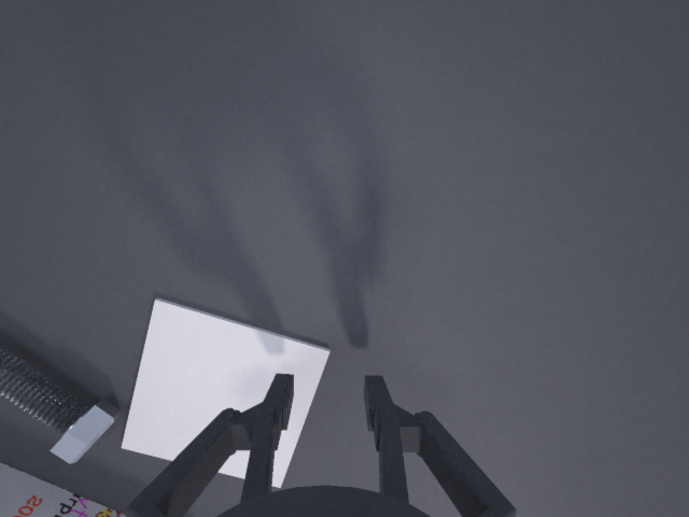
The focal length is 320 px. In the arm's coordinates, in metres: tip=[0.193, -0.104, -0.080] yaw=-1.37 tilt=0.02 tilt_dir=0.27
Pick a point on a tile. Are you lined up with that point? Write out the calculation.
Tile: at (212, 379)
Where the gripper would land: (329, 368)
Error right in the image ~ -0.063 m
Error up in the image ~ -0.007 m
Image right, in the arm's axes = (cos(yaw), sin(yaw)) = (cos(-1.37), sin(-1.37)) = (0.199, -0.980)
Image up, in the arm's axes = (-sin(yaw), cos(yaw)) = (0.980, 0.199)
Move = error right * image right + error up * image up = -0.063 * (0.199, -0.980) + (-0.007) * (0.980, 0.199) = (-0.019, 0.060) m
Goal = tip + move = (0.193, -0.104) + (-0.019, 0.060) = (0.174, -0.044) m
Distance to move = sqrt((-0.019)**2 + 0.060**2) = 0.063 m
Lined up (within 0.02 m)? 0.063 >= 0.02, so no
